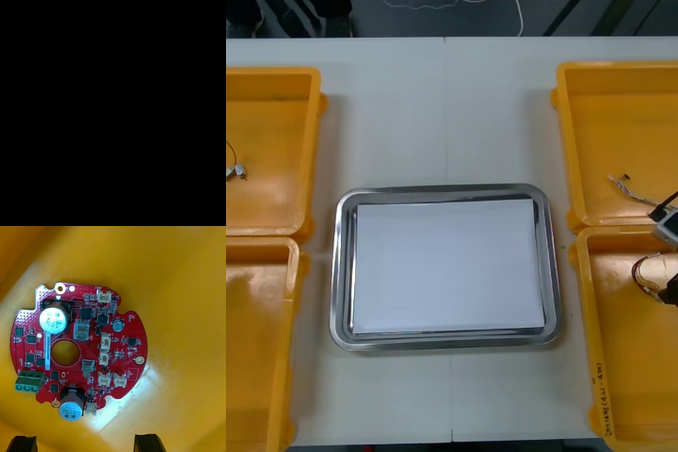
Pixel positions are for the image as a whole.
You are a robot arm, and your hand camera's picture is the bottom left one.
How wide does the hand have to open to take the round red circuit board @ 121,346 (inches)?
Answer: 3.6 inches.
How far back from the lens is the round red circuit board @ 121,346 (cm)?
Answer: 14.0 centimeters.
